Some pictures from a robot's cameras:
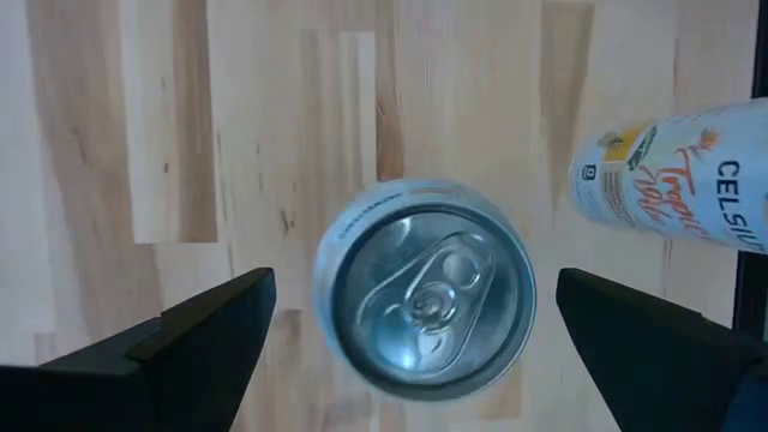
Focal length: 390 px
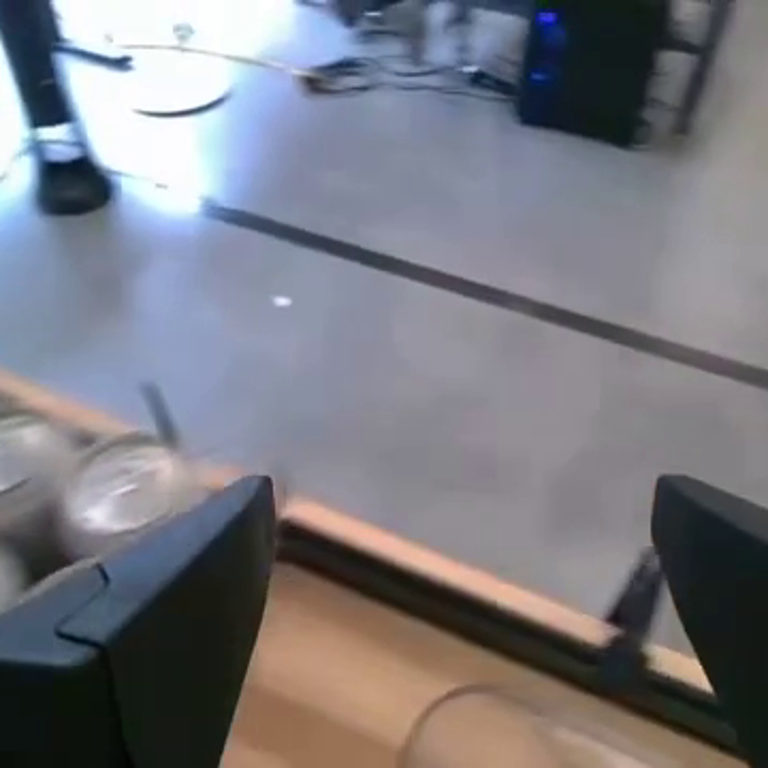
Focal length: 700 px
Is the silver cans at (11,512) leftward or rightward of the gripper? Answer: left
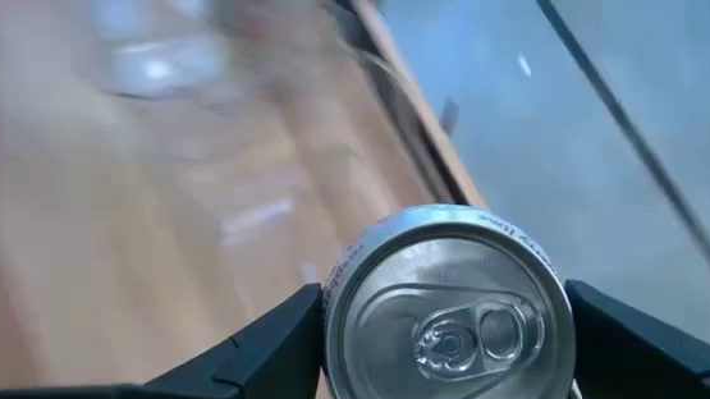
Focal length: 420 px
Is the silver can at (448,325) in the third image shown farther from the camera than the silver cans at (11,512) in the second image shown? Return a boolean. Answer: false
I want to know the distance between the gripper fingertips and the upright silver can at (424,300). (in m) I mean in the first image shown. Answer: 0.009
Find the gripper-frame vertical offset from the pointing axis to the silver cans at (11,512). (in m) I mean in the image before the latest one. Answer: 0.102 down
